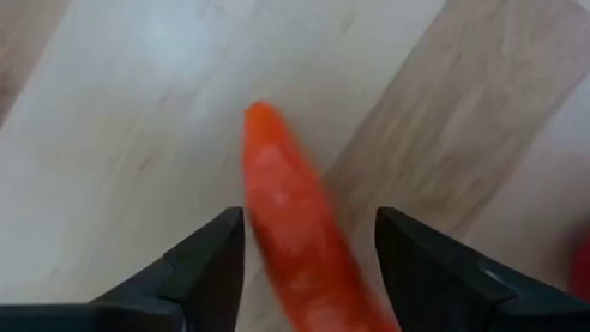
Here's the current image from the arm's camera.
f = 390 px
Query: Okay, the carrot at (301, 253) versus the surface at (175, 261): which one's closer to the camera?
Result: The surface at (175, 261)
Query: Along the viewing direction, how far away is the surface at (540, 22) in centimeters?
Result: 11.0 centimetres
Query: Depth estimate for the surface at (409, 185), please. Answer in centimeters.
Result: 11.7 centimetres
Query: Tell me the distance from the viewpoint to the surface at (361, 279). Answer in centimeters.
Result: 10.4 centimetres
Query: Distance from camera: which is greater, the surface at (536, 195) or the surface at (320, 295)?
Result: The surface at (536, 195)
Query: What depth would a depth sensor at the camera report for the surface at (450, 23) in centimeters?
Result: 10.9 centimetres
